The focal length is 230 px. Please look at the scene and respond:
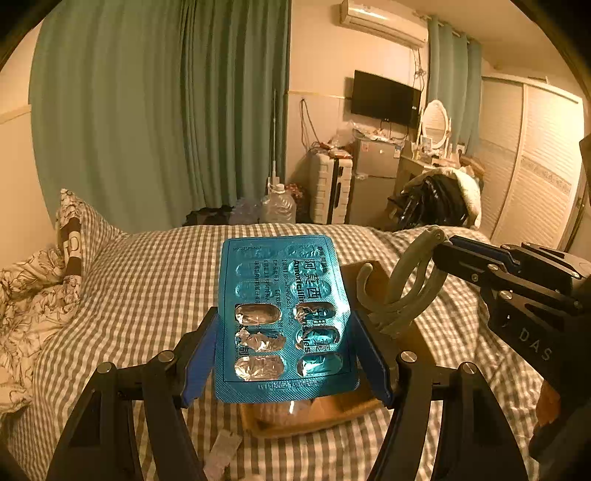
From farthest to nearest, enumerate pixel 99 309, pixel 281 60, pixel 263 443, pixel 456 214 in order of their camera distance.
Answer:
pixel 281 60
pixel 456 214
pixel 99 309
pixel 263 443

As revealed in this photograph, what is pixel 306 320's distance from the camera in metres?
0.108

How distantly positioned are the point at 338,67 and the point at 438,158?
1.294 metres

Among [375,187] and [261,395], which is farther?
[375,187]

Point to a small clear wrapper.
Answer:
(222,451)

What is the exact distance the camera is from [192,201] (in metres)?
2.070

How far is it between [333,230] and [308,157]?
1618 mm

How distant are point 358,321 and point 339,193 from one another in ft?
5.761

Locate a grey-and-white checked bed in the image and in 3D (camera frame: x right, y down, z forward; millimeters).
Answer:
[148, 296], at (-278, 87, 392)

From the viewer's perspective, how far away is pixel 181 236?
558 mm

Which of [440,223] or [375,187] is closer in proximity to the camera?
[440,223]

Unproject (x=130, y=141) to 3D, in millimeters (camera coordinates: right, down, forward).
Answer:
(-827, -588, 886)

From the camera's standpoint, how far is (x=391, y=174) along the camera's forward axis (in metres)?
1.720

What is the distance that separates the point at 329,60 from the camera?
4.770 feet

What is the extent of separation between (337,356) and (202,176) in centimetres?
222.3

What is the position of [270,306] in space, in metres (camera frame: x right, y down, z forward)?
(-0.008, 0.026, 0.111)

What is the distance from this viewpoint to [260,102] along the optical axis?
1.708 m

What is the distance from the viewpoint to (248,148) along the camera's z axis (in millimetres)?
1921

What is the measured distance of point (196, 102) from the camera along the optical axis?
158.7 centimetres
